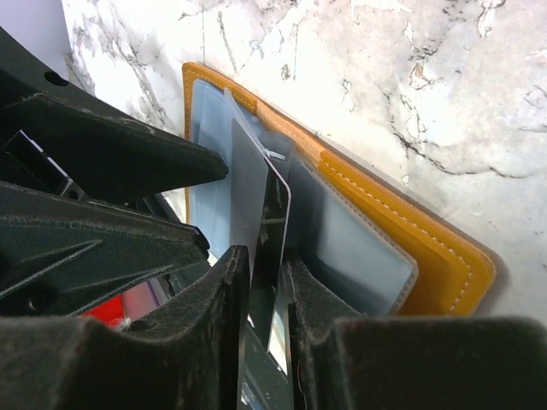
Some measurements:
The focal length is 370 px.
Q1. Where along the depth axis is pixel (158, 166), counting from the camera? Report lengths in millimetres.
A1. roughly 171 mm

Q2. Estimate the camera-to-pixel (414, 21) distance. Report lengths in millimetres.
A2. roughly 84 mm

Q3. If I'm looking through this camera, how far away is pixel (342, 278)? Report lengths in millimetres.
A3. roughly 122 mm

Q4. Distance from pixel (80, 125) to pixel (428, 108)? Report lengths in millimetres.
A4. roughly 138 mm

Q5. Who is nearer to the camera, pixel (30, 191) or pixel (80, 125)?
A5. pixel (30, 191)

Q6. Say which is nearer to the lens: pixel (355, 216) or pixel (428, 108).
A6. pixel (428, 108)

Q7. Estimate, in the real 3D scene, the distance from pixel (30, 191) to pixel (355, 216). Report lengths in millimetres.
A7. roughly 104 mm

